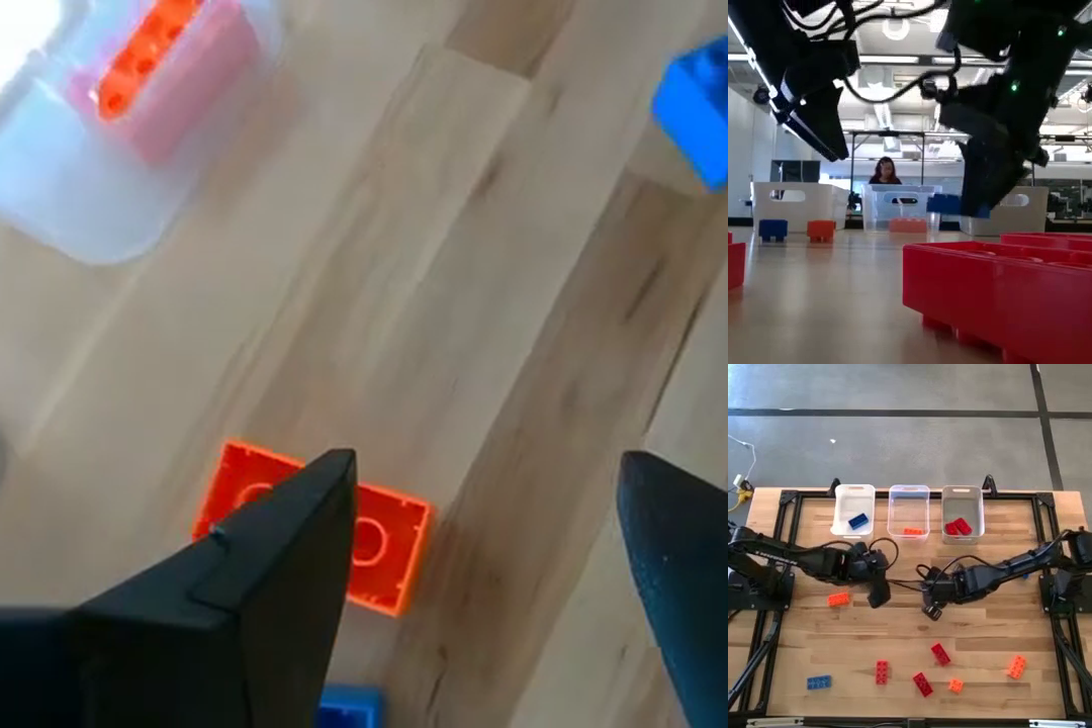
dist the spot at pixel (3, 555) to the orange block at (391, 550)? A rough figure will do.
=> 13 cm
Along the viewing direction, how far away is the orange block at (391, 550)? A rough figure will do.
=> 18 cm
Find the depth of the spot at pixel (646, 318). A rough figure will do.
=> 21 cm
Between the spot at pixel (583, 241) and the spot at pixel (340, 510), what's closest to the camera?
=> the spot at pixel (340, 510)
